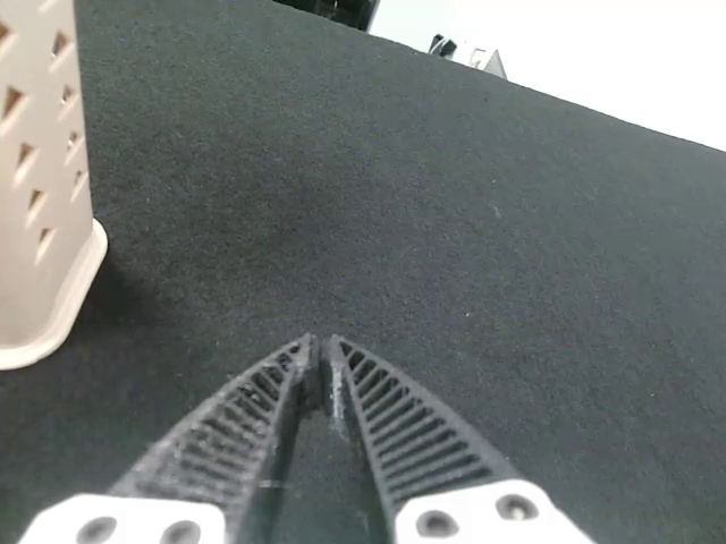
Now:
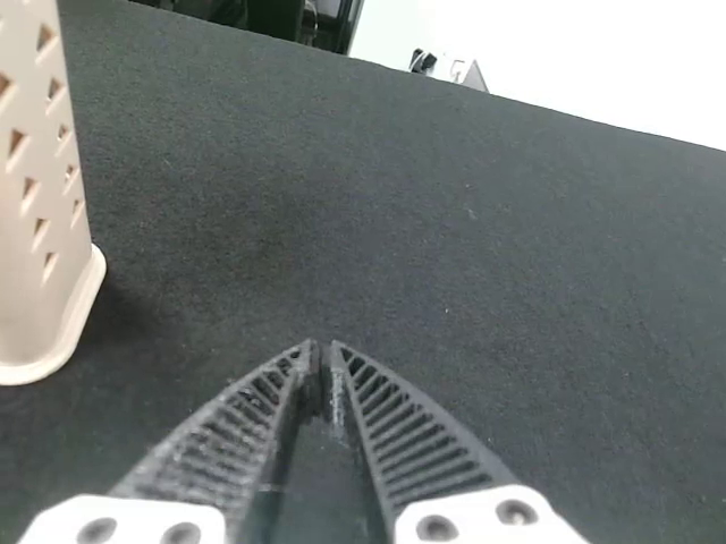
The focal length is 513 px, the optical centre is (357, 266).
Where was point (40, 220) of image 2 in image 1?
[36, 192]
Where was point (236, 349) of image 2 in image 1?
[243, 343]
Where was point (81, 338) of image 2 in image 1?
[76, 322]
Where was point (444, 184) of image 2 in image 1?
[469, 178]
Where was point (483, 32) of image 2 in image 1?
[508, 20]
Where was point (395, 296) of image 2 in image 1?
[413, 295]
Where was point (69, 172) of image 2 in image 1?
[72, 140]
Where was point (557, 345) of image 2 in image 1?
[581, 359]
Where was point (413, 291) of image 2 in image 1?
[433, 292]
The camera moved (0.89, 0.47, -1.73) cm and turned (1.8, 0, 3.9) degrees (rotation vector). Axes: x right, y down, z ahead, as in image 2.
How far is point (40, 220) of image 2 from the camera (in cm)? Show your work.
In image 1: (36, 192)
Lens distortion: small
Corrected for the turn = (36, 192) rotated by (-1.8, 0, -3.9) degrees = (33, 230)
Disparity in y = 230 - 220 = 10 px
Pixels from centre = 230 - 266 = -36 px
Depth = (focal length * move down - pixels from centre * move ahead) / disparity = (513 * 0.47 - (-36) * (-1.73)) / 10 = (241.11 - 62.28) / 10 = 178.83 / 10 = 17.9 cm
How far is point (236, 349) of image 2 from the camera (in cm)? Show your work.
In image 1: (243, 343)
Lens distortion: small
Corrected for the turn = (243, 343) rotated by (-1.8, 0, -3.9) degrees = (248, 367)
Disparity in y = 367 - 349 = 18 px
Pixels from centre = 367 - 266 = 101 px
Depth = (focal length * move down - pixels from centre * move ahead) / disparity = (513 * 0.47 - 101 * (-1.73)) / 18 = (241.11 - (-174.73)) / 18 = 415.84 / 18 = 23.1 cm
